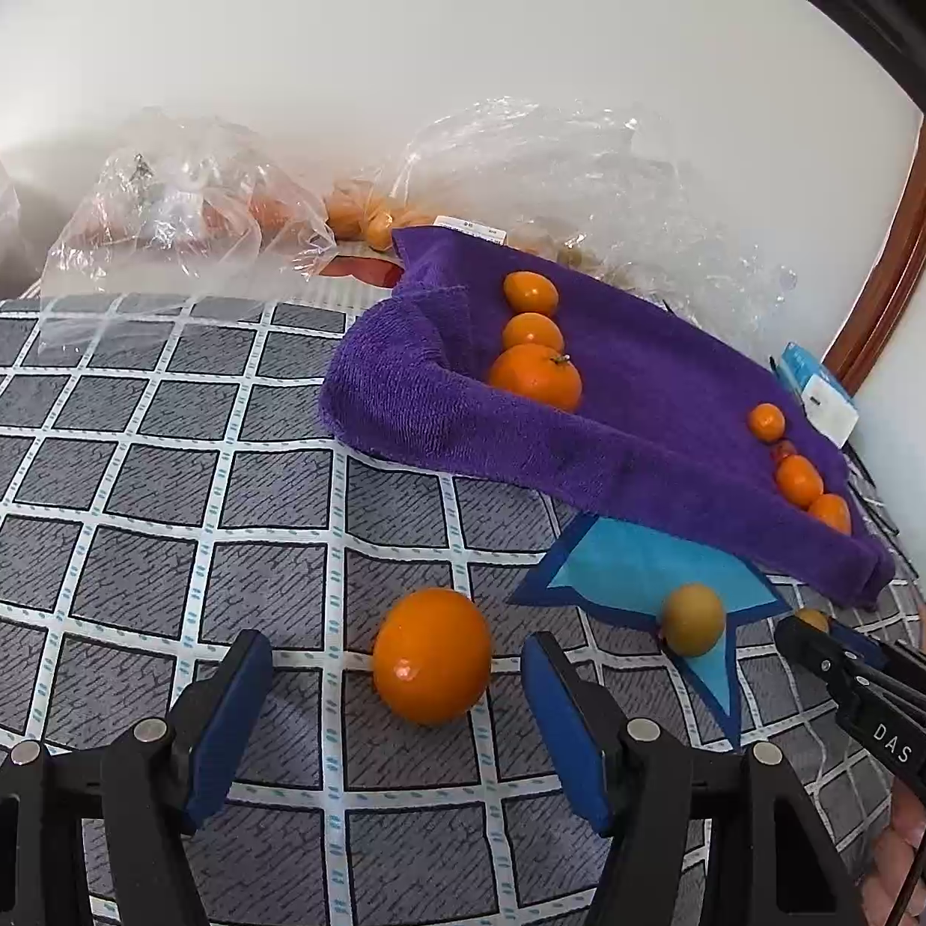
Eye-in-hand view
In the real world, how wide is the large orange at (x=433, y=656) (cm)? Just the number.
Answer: 3.0
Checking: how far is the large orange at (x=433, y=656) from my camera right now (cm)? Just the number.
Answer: 10.5
